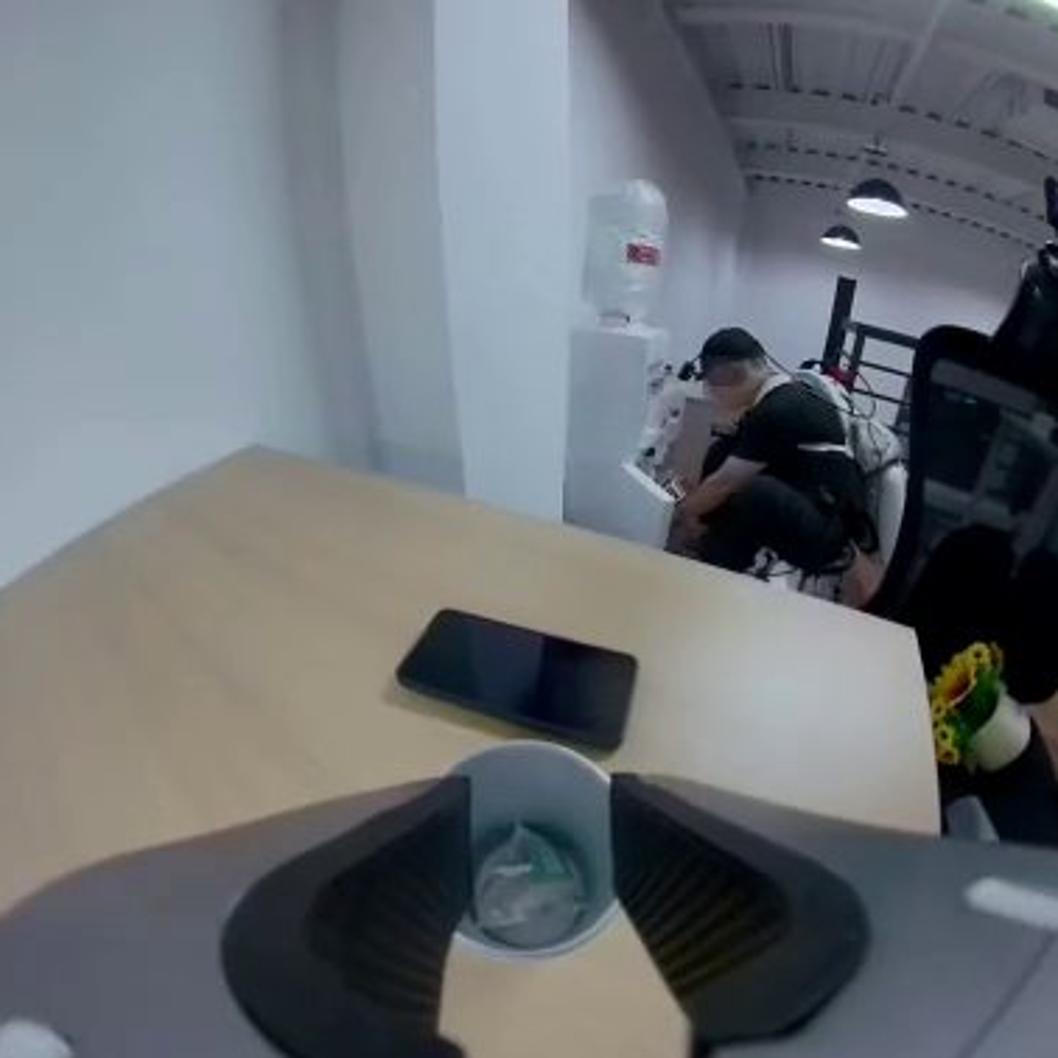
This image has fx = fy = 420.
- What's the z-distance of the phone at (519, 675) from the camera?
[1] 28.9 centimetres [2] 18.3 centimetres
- 1
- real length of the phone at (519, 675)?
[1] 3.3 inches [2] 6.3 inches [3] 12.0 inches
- 2
